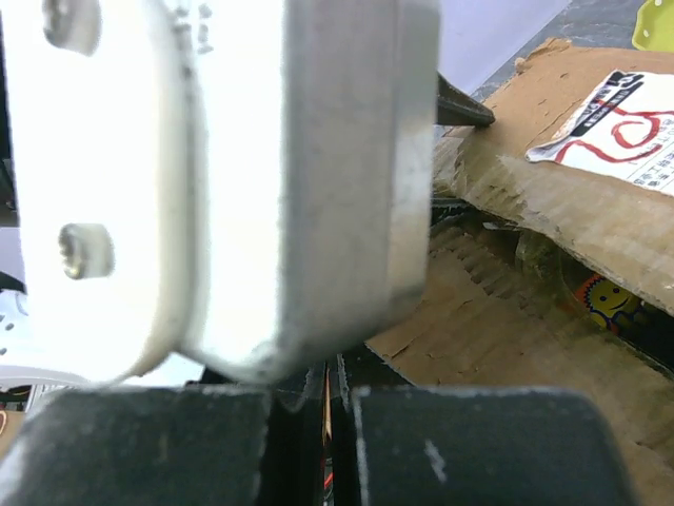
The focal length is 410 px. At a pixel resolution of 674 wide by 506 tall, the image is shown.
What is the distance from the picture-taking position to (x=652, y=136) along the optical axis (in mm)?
126

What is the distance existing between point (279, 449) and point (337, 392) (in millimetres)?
33

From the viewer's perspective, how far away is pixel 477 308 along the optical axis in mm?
138

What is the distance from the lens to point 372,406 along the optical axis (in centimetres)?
3.4

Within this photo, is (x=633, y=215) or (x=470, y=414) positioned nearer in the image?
(x=470, y=414)

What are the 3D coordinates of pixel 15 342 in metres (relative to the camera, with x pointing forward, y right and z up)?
(0.286, -0.224, -0.062)

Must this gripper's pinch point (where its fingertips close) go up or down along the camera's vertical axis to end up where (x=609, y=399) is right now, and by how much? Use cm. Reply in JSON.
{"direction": "down", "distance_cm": 1.8}

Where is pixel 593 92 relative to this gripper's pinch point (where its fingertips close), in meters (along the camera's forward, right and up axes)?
(0.002, 0.098, 0.081)

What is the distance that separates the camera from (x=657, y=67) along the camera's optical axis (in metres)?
0.14

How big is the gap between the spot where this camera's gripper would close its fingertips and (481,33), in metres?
0.57

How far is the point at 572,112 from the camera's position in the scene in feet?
0.50

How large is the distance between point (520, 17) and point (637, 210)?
1.967 feet

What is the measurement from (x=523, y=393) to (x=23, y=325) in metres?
0.35

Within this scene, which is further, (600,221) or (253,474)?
(600,221)

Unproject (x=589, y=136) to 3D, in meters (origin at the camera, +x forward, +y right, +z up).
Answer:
(0.139, 0.087, 0.040)

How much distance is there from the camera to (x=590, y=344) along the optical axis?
12.0 centimetres

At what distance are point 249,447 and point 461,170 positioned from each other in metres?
0.15

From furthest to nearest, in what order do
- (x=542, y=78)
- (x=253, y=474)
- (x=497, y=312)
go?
(x=542, y=78), (x=497, y=312), (x=253, y=474)

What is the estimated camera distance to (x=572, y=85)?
16.0 centimetres

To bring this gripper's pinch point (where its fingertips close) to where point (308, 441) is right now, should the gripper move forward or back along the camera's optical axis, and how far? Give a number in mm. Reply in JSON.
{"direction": "back", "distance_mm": 100}

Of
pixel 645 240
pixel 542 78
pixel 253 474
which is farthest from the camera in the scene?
pixel 542 78

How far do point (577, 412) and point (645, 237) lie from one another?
9.8 centimetres

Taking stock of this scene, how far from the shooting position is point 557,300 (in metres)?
0.13

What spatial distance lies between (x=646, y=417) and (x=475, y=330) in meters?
0.05

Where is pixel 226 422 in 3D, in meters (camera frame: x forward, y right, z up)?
(0.033, -0.009, -0.013)

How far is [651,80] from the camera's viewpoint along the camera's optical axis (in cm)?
14.0

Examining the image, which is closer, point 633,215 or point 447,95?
point 633,215
